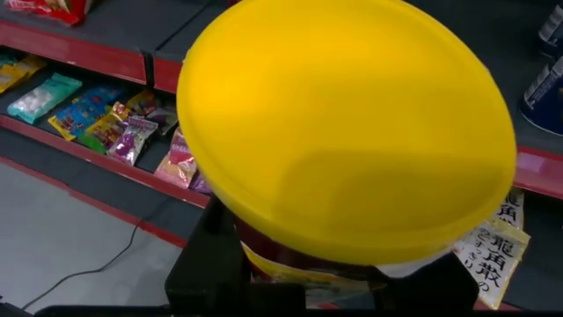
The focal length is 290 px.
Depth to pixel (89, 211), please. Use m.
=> 1.264 meters or so.
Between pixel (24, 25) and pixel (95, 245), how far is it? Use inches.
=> roughly 38.5 inches
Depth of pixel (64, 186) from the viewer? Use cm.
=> Its depth is about 126.5 centimeters.
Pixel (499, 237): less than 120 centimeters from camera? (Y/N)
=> Y
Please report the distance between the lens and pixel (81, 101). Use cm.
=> Its depth is about 91.7 centimeters.
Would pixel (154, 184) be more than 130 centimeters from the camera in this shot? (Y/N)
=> N
